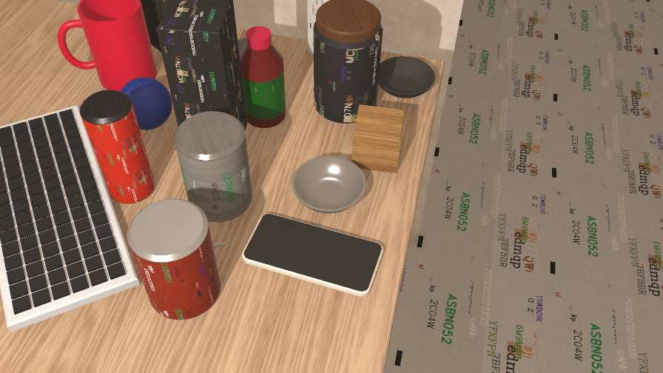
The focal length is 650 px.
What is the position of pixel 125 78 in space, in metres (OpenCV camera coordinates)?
(-0.277, -0.146, 0.870)

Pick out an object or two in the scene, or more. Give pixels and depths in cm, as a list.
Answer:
- bottle (263,79): 78.6 cm
- phone (314,254): 70.4 cm
- can (214,164): 66.7 cm
- ball (149,101): 79.4 cm

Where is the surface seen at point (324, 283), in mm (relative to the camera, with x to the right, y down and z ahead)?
(-7, 102, 681)

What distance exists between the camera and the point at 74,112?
2.757ft

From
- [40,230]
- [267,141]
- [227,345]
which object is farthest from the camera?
[267,141]

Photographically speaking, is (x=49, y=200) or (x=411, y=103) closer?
(x=49, y=200)

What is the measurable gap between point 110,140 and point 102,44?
0.212 m

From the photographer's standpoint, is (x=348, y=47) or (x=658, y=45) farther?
(x=658, y=45)

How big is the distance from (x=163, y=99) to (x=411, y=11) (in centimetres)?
63.5

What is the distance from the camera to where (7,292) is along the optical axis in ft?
2.165

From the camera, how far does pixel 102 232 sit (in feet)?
2.326

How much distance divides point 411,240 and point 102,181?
1.147 meters

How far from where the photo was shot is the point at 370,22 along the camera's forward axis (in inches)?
29.92

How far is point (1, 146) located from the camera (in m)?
0.793

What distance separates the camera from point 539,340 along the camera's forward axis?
1.590 meters

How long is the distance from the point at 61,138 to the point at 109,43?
136mm

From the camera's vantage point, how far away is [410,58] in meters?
0.912

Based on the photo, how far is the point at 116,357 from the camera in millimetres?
630
